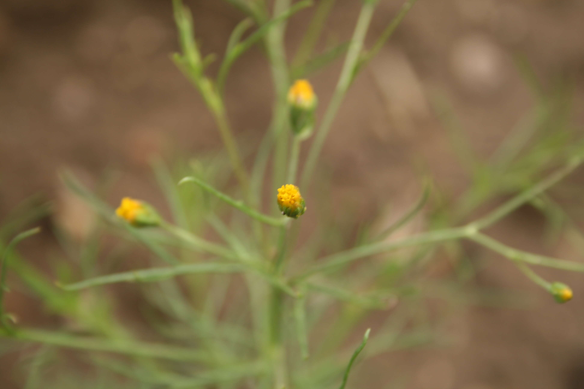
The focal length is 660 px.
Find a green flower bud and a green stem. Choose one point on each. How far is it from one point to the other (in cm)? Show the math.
Green flower bud: at (302, 108), depth ≈ 13.0 cm
Green stem: at (382, 248), depth ≈ 13.6 cm
Gap in the image plane ≈ 3.3 cm
Depth gap = 13.6 − 13.0 = 0.6 cm
Straight-line distance = √(gap in the image plane² + depth gap²) = √(3.3² + 0.6²) = 3.4 cm
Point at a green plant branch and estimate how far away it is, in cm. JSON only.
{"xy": [181, 270], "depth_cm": 12.8}
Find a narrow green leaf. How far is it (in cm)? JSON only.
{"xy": [111, 345], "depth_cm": 16.4}
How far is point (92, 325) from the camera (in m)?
0.178
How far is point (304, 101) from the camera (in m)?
0.130
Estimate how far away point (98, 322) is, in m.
0.179
